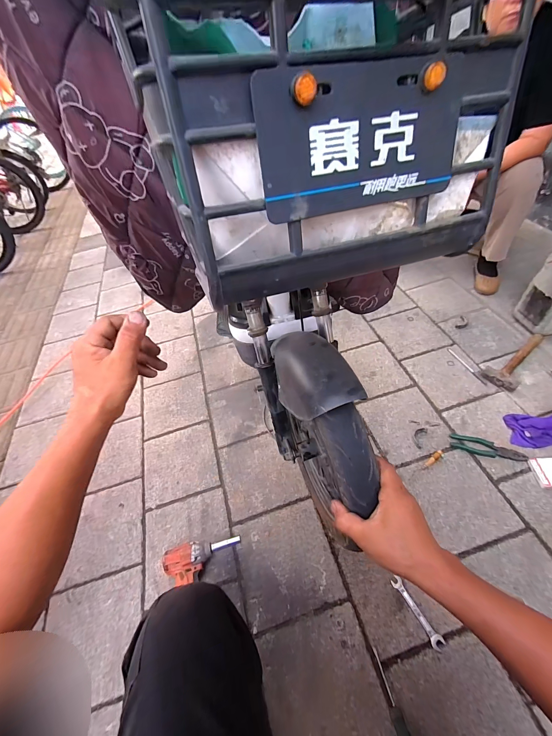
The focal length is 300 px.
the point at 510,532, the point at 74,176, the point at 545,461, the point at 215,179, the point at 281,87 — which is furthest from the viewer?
the point at 545,461

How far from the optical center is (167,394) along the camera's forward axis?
121.8 centimetres

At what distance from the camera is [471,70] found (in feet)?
0.683

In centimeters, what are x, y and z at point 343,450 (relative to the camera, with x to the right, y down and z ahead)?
(9.1, 11.1, 40.6)

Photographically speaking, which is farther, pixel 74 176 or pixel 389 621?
pixel 389 621

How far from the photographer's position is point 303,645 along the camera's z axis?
68.4 centimetres

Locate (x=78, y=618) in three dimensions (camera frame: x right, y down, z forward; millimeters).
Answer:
(-500, 634, 769)

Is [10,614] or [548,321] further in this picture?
[548,321]

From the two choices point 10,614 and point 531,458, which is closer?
point 10,614

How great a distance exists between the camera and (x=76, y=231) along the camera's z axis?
7.536 ft

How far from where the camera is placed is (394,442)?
981mm

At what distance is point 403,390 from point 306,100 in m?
1.053

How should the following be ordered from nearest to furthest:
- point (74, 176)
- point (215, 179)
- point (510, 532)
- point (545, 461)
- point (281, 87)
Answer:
point (281, 87)
point (215, 179)
point (74, 176)
point (510, 532)
point (545, 461)

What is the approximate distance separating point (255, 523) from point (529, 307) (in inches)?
50.23

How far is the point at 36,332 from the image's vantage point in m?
1.593

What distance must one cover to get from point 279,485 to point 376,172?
87.5 centimetres

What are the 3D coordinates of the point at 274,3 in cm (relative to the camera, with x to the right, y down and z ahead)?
(-0.1, -19.6, 16.3)

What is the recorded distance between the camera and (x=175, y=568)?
2.501ft

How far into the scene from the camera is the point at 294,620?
28.12 inches

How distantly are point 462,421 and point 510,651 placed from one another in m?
0.792

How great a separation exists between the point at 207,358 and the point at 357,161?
1158 millimetres

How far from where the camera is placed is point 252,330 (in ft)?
1.663

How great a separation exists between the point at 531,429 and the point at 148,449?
1248mm
